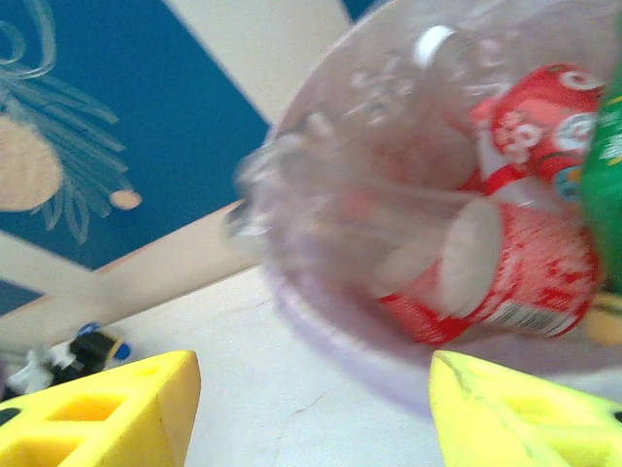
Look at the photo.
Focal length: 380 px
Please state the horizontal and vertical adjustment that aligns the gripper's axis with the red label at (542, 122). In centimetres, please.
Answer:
right by 12.4 cm and up by 3.4 cm
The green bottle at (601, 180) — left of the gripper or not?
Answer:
no
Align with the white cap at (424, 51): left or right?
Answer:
right
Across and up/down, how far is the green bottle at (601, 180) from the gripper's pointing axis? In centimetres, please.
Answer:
right by 11.2 cm and up by 2.4 cm
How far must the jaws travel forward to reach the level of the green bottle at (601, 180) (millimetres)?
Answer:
~74 mm
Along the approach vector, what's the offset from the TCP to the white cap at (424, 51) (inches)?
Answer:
~9.5 in
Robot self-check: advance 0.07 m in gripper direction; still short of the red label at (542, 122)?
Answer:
yes
